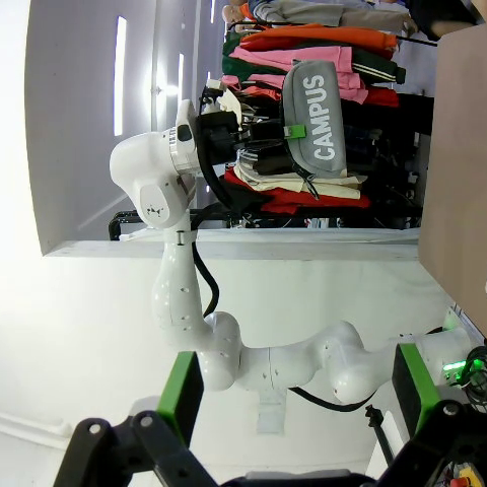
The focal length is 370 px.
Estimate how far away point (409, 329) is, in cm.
205.7
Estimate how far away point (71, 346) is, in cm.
194.1
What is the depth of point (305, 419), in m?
2.18
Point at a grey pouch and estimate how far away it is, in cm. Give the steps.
Position in the image: (309, 88)
Endpoints: (284, 122), (341, 117)
Span in the image = √((341 - 284)² + (122 - 117)²) = 57 px
Physical span ≈ 9.7 cm
Distance from the camera = focal length × physical span / span in the image = 370 × 9.7 / 57 = 63.0 cm
